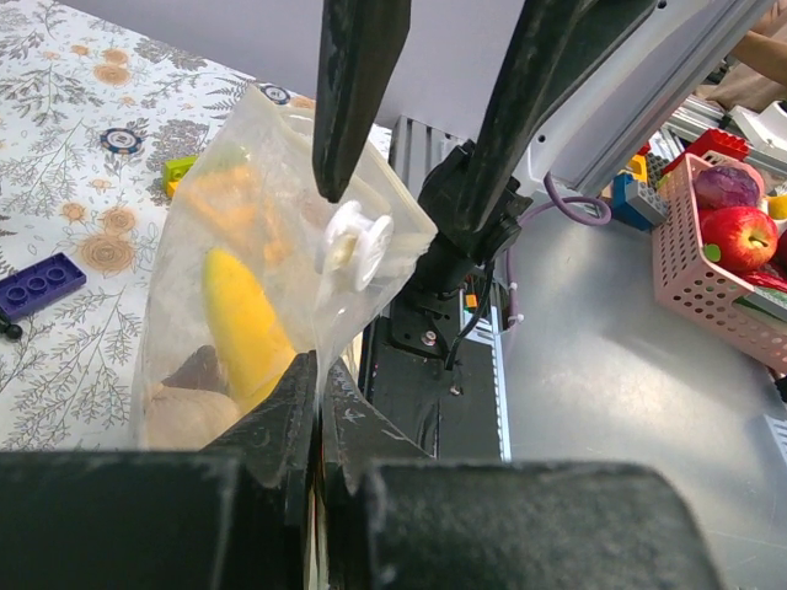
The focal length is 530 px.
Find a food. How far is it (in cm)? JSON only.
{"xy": [738, 228], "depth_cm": 60.7}
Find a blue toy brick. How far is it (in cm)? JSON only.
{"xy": [46, 282], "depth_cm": 40.2}
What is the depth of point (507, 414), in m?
0.476
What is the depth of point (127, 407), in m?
0.375
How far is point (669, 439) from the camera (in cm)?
52.0
